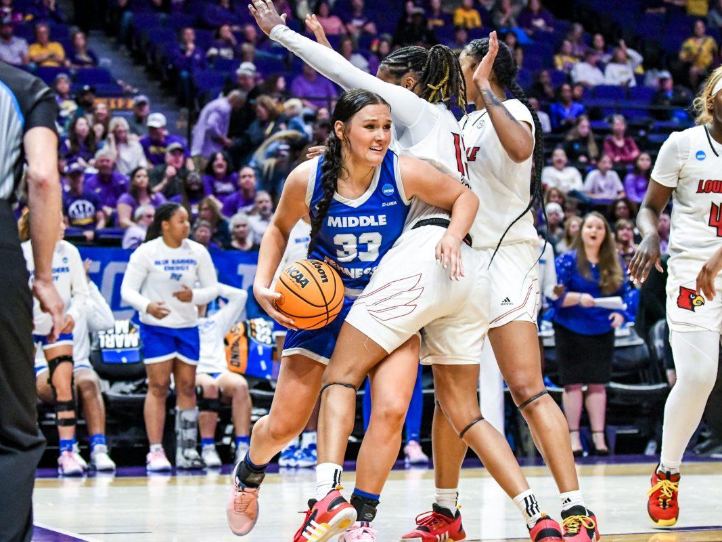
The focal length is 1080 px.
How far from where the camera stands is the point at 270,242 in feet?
14.4

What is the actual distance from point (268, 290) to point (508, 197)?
119cm

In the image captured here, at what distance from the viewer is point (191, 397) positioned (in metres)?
8.51

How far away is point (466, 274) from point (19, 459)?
71.5 inches

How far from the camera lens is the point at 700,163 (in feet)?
17.3

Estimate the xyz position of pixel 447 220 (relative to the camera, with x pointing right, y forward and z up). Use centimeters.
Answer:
(34, 426, 20)

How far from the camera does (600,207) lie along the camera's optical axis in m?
13.5

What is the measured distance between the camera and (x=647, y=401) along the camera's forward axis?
9.78 m

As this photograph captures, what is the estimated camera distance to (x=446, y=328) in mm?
4279

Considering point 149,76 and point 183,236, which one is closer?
point 183,236

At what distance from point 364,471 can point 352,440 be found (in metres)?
4.98

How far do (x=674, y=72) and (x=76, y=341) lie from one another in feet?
42.1

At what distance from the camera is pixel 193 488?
6.77m

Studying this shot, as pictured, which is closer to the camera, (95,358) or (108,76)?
(95,358)

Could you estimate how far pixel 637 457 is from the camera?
29.7 feet

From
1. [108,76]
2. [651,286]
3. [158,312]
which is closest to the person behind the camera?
[158,312]

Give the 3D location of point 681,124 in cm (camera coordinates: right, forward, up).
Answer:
(470, 1589, 214)

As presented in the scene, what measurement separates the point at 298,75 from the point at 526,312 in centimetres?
1096

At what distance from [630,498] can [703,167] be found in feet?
6.53

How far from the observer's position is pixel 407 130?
4.40 m

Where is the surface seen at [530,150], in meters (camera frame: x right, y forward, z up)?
(0.70, 4.48, 0.50)

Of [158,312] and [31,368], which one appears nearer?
[31,368]

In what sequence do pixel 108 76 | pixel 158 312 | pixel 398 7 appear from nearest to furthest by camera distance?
pixel 158 312 → pixel 108 76 → pixel 398 7
